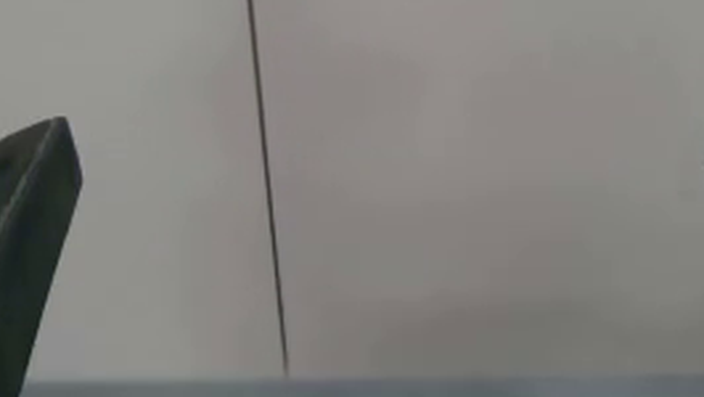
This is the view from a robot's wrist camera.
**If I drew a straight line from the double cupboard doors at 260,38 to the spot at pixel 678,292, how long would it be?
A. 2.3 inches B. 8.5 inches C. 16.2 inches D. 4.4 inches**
C.

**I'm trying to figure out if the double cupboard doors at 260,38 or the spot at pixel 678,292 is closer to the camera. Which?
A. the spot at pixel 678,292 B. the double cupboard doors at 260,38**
B.

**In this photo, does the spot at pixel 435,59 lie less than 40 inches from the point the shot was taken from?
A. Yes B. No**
A.

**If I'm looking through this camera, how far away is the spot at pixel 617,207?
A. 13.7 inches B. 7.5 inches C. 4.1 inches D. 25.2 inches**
D.

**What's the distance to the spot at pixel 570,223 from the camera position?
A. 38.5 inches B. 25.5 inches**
B.

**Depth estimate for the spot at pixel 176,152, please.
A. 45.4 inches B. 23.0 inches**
B.

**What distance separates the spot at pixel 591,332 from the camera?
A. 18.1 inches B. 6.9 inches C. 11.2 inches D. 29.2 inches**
D.

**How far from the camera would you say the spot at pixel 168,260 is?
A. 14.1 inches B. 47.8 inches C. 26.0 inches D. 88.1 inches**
C.

